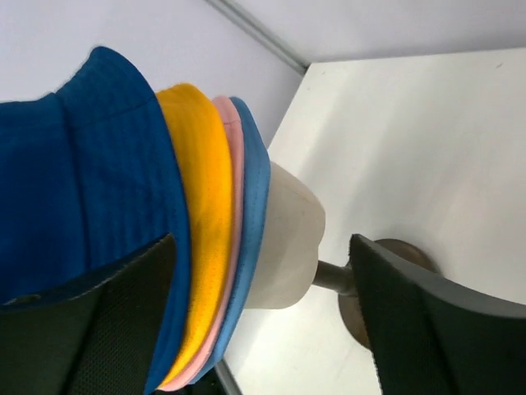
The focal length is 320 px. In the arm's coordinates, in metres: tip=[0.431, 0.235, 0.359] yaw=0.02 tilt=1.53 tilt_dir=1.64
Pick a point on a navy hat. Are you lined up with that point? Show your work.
Navy hat: pixel (99, 220)
Going straight down, the gripper lands at: (510, 339)
Error right in the image ≈ -0.061 m
Error up in the image ≈ 0.013 m
Image right, in the arm's axes = (cos(yaw), sin(yaw)) = (cos(0.02), sin(0.02)) = (1.000, 0.020)
Image up, in the arm's axes = (-sin(yaw), cos(yaw)) = (-0.020, 1.000)
Move = error right × image right + error up × image up = -0.061 × (1.000, 0.020) + 0.013 × (-0.020, 1.000) = (-0.061, 0.012) m
New position = tip + move = (0.431, 0.235) + (-0.061, 0.012) = (0.370, 0.247) m
Distance to move = √((-0.061)² + 0.012²) = 0.062 m
Lined up (within 0.02 m)? 0.062 ≥ 0.02, so no
